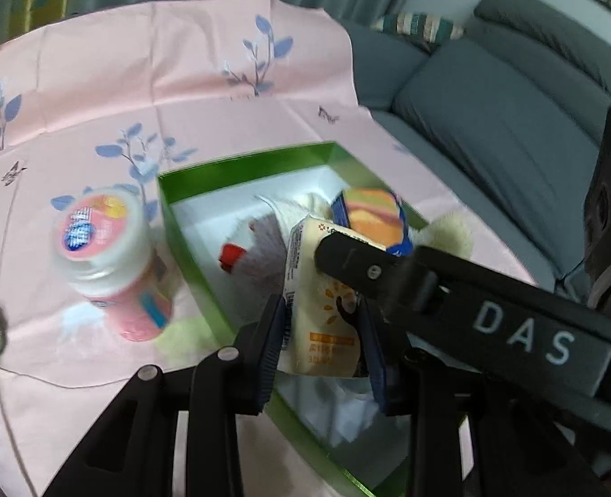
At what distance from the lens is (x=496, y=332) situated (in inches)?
1.59

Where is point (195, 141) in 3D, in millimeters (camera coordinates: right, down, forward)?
(-161, -151, 355)

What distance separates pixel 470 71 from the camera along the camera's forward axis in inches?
21.54

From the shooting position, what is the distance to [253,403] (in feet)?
0.22

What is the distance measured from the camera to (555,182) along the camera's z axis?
17.06 inches

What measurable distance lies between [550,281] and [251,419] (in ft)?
2.23

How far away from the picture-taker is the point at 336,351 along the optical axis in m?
0.11

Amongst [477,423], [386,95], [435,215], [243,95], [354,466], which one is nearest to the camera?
[477,423]

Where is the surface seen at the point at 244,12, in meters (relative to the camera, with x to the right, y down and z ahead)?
(-0.139, -0.482, 0.404)

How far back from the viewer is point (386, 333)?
89 millimetres

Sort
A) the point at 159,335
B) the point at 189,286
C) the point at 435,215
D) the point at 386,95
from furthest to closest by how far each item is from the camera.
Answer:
1. the point at 386,95
2. the point at 435,215
3. the point at 189,286
4. the point at 159,335

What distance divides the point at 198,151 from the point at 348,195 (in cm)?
24.9

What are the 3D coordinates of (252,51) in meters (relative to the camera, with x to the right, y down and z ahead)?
(-0.115, -0.393, 0.444)

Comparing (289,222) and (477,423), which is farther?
(289,222)

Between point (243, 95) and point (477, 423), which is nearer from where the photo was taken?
point (477, 423)

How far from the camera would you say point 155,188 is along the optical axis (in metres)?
0.28

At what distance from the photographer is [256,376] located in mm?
74

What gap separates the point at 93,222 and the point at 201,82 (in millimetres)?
459

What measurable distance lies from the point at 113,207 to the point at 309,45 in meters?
0.58

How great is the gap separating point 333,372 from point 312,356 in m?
0.01

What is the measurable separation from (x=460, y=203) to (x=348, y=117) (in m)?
0.31

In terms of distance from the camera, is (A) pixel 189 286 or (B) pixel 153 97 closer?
(A) pixel 189 286

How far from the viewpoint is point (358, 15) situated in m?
0.94
